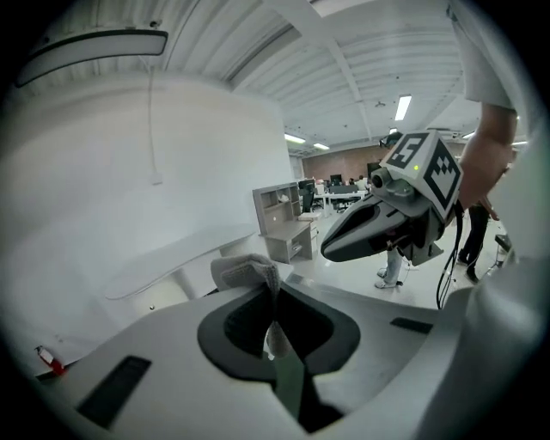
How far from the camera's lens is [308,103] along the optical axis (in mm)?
2040

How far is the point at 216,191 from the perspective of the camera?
1.281 m

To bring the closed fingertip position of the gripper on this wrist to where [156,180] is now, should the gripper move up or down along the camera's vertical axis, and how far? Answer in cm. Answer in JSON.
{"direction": "up", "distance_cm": 39.7}

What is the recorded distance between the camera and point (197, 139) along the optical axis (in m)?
1.065

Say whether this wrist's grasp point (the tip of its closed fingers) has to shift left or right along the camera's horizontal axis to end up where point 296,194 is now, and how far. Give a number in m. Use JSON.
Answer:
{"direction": "right", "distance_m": 0.374}

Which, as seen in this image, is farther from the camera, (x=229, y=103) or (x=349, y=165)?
(x=349, y=165)

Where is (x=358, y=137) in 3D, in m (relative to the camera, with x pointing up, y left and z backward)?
(3.169, -3.193, -3.852)

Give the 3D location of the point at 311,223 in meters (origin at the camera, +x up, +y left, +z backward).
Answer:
(-0.025, -0.611, -2.040)

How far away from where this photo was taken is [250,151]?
1.564 m

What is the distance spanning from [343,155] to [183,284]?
6446mm

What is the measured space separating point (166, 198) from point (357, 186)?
4.410 metres

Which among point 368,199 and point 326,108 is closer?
point 368,199

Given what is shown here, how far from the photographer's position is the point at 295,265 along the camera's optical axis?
209.0 cm

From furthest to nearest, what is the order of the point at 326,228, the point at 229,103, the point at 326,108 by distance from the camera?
the point at 326,228
the point at 326,108
the point at 229,103

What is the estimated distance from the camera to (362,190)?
11.693ft

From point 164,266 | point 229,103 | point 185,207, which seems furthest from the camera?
point 229,103

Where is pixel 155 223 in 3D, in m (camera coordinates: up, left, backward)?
(-0.020, 0.985, -0.873)

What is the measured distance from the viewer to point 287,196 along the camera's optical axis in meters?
2.020

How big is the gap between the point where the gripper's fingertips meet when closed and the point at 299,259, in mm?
2228

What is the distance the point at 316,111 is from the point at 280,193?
2.292m

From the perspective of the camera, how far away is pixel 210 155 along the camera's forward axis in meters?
1.190

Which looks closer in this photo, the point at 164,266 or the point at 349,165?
the point at 164,266

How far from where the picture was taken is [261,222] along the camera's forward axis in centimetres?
172.1

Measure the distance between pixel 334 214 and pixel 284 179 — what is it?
2.836 m

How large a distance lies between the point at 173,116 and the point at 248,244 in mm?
1414

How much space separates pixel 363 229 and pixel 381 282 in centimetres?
188.0

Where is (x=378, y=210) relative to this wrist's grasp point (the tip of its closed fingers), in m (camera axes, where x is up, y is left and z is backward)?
(0.068, -0.125, -0.028)
